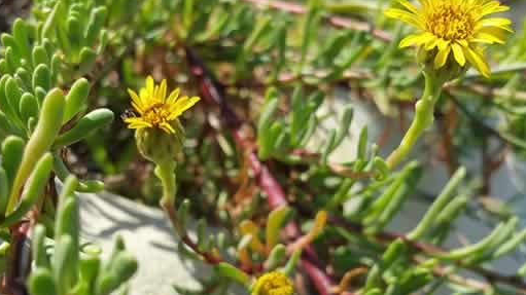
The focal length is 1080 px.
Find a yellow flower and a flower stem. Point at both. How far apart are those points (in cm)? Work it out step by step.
Yellow flower: at (453, 23), depth ≈ 22.1 cm
Flower stem: at (418, 118), depth ≈ 22.3 cm
Difference in the image plane ≈ 2.1 cm
Depth difference = 22.3 - 22.1 = 0.2 cm
Straight-line distance = √(difference in the image plane² + depth difference²) = √(2.1² + 0.2²) = 2.1 cm
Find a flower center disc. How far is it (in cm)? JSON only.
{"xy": [450, 23], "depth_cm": 22.1}
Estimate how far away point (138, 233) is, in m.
0.283
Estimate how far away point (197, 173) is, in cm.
30.8
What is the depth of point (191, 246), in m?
0.241
